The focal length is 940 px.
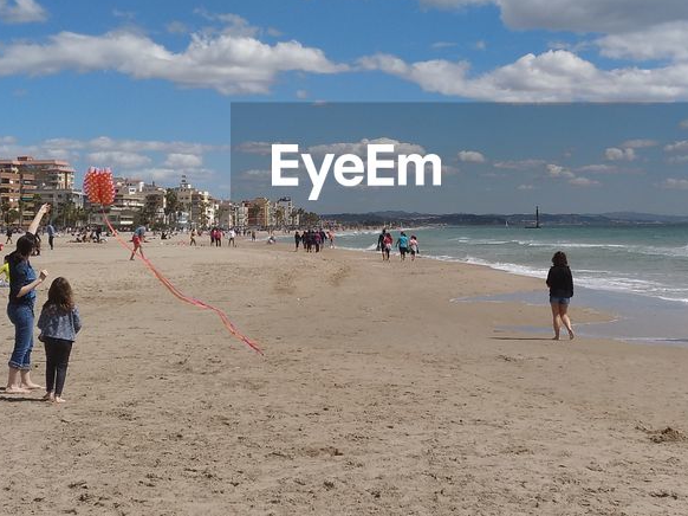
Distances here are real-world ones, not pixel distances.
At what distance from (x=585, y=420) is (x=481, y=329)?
8250mm

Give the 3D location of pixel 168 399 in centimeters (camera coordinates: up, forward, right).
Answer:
(-134, 951, -165)

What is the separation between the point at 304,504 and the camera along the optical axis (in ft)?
19.5

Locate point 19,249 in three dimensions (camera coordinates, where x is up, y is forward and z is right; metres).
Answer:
(0.11, 9.88, -3.19)

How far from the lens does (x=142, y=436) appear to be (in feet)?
25.9

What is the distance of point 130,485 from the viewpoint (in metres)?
6.48

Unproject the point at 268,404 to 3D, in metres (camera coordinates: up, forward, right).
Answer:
(-1.35, 9.13, -0.67)

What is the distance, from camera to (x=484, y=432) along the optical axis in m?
7.70

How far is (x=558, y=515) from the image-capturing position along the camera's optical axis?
5571mm

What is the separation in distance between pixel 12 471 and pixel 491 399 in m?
4.37

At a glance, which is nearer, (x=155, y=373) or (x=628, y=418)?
(x=628, y=418)

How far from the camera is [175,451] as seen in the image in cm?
735

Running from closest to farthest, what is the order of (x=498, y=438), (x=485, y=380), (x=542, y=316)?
(x=498, y=438) → (x=485, y=380) → (x=542, y=316)

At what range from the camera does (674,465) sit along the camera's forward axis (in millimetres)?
6586

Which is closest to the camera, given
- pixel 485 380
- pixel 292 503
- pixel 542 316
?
pixel 292 503

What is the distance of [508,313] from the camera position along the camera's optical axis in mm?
19901

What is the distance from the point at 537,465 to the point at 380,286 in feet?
72.0

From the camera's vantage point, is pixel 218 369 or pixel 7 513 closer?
pixel 7 513

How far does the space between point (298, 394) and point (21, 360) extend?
8.85ft

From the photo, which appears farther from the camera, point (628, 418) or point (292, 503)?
point (628, 418)

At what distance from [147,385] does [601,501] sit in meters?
5.82

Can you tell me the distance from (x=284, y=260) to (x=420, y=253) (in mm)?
19696

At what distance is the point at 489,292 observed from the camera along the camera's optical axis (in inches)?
1027
